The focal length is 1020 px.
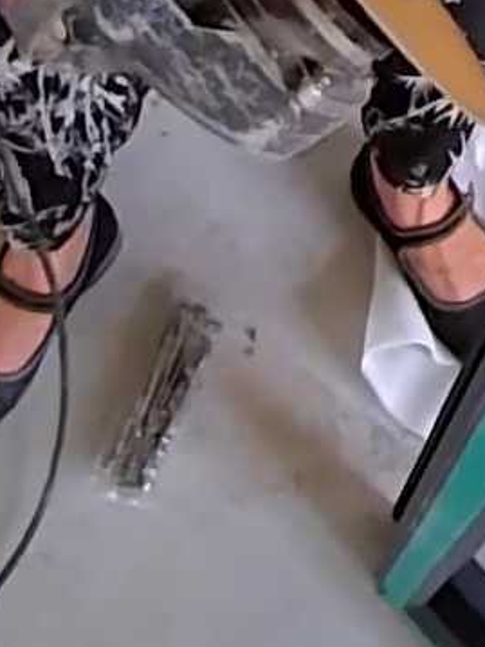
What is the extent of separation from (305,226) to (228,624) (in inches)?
14.28

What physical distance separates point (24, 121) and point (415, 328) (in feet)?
1.22

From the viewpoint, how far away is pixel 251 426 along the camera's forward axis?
885 millimetres

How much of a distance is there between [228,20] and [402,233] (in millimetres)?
641

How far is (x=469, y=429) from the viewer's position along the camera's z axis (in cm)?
41.5

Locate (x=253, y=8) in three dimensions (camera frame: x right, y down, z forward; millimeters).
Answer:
(3, -75, 238)

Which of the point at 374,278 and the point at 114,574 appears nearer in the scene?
the point at 114,574

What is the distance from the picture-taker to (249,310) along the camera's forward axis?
934 mm

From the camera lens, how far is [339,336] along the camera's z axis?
3.029 ft

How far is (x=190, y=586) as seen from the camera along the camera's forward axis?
829 mm

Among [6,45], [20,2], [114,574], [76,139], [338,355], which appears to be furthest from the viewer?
[338,355]

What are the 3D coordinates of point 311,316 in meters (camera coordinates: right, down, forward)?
(0.063, -0.007, 0.929)

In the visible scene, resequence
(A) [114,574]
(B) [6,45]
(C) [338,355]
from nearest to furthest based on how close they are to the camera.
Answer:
1. (B) [6,45]
2. (A) [114,574]
3. (C) [338,355]

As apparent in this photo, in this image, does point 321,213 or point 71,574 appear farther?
point 321,213

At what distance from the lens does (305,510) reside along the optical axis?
2.810 ft

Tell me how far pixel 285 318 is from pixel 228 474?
156 millimetres

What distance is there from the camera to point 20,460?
0.87 metres

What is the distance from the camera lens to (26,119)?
0.72 metres

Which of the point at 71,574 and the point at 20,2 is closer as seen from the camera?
the point at 20,2

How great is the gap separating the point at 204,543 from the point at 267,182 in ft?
1.14

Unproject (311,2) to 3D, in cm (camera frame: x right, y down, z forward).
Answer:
(1.6, -7.6, 23.7)

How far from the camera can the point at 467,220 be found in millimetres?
880

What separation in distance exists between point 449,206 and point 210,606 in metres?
0.39
